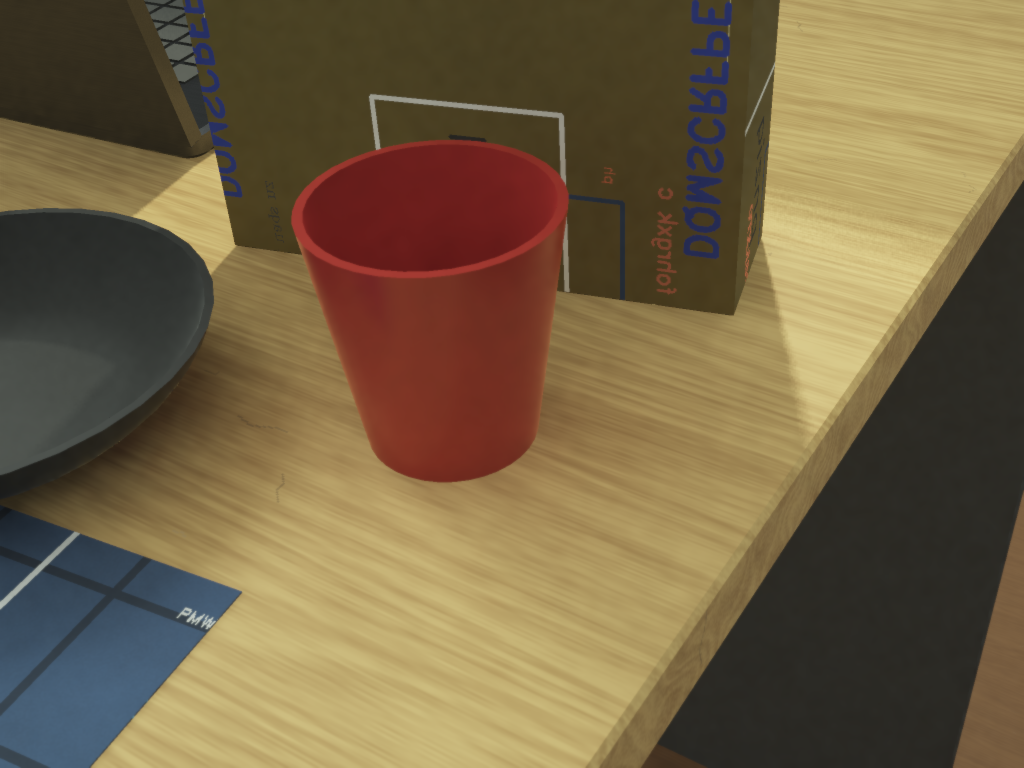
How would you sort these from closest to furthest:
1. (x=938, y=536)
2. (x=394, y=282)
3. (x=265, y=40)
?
1. (x=394, y=282)
2. (x=265, y=40)
3. (x=938, y=536)

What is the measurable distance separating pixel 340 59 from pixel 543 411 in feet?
0.455

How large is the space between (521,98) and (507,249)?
0.059 meters

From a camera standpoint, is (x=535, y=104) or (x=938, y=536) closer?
(x=535, y=104)

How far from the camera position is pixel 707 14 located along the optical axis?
1.243 feet

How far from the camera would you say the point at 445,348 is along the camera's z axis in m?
0.340

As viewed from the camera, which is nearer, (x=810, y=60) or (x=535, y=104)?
(x=535, y=104)

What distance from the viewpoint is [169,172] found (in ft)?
1.801

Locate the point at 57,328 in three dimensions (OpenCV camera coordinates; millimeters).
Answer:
(-160, -19, 447)

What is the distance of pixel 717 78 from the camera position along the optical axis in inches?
15.35

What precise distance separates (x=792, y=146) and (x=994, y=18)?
6.91 inches

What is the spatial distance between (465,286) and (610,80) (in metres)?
0.112

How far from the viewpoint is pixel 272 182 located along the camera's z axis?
471mm

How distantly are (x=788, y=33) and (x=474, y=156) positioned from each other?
12.26 inches

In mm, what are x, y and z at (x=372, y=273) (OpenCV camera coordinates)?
(-36, -28, 325)

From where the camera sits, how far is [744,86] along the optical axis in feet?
1.275

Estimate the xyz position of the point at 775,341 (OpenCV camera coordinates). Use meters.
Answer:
(0.088, -0.014, 0.427)

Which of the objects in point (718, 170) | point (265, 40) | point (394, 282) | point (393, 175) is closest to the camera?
point (394, 282)

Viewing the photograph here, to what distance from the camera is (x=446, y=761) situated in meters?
0.301

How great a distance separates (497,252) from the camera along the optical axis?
0.392m

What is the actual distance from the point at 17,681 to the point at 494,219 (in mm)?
186

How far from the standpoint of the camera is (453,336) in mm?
338

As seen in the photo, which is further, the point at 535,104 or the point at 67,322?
the point at 67,322
